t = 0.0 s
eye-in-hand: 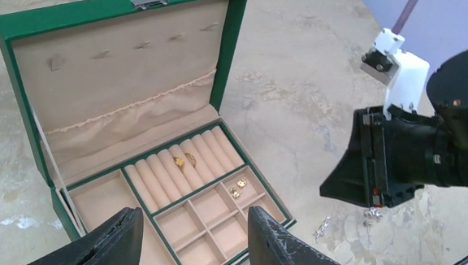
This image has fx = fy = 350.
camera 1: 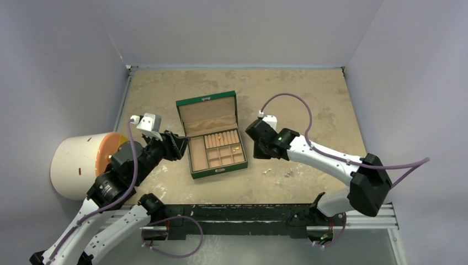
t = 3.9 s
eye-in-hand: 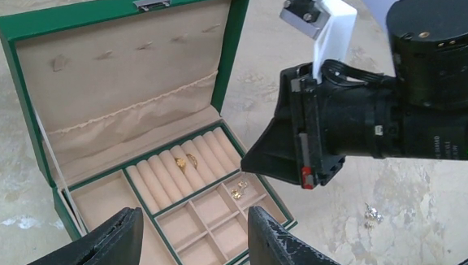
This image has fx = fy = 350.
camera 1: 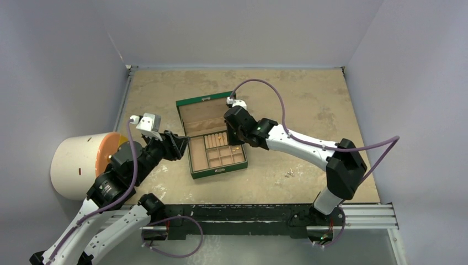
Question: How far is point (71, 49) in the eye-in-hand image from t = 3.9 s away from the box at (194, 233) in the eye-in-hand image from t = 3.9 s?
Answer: 22.7 cm.

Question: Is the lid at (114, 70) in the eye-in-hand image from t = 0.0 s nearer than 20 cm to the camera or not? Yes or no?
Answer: No.

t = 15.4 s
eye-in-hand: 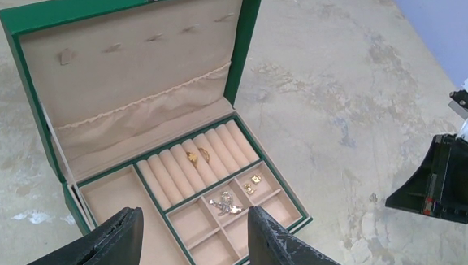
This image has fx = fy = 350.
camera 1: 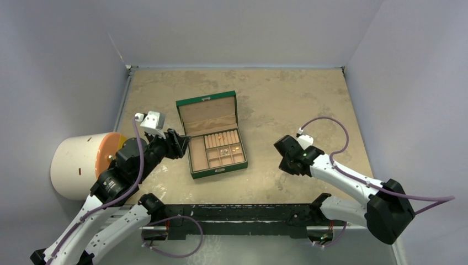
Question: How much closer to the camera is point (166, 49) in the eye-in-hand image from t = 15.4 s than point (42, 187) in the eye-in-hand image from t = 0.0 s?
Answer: 5.1 cm.

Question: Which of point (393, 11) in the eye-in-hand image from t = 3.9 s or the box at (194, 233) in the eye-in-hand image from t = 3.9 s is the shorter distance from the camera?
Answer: Point (393, 11) in the eye-in-hand image from t = 3.9 s.

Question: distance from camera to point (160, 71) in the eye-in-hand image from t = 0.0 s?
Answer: 36.4 cm.

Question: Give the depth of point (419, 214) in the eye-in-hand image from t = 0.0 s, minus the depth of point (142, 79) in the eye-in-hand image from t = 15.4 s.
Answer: 26.0 cm.

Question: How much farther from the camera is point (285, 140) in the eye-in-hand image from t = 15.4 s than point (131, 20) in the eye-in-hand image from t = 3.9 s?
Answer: 24.2 cm.

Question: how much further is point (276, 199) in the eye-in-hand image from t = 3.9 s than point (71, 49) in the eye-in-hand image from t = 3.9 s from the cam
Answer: 16.1 cm.

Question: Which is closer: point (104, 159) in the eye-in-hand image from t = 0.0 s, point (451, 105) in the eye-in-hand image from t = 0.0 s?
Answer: Point (451, 105) in the eye-in-hand image from t = 0.0 s.

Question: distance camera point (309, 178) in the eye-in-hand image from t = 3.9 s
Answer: 28.8 cm.

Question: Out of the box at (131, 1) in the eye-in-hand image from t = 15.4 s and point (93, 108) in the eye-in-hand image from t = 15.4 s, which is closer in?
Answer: The box at (131, 1) in the eye-in-hand image from t = 15.4 s.

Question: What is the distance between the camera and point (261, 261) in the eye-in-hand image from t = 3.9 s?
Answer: 10.4 cm.

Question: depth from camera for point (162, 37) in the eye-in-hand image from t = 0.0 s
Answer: 33.6 cm.

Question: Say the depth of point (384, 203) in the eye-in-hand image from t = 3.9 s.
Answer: 58.2 cm.

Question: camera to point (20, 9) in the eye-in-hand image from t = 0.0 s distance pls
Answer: 50.5 cm.

